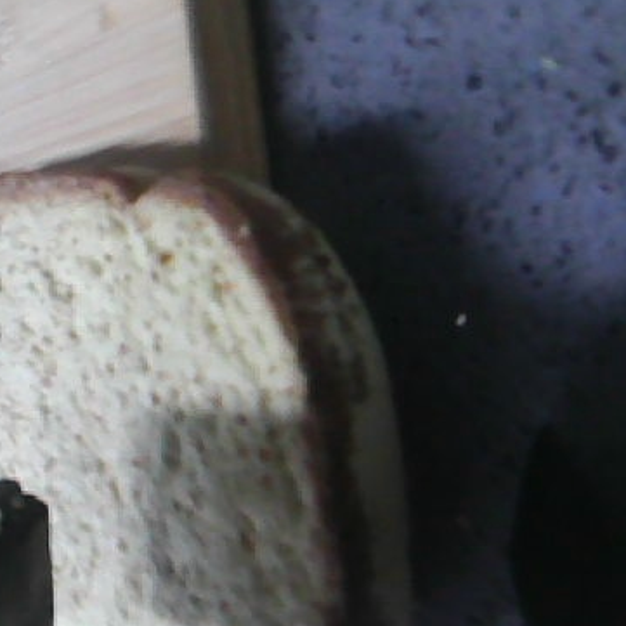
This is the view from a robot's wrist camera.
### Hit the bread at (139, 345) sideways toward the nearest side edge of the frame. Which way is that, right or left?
left

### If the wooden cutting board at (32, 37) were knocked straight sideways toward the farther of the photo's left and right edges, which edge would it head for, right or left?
right

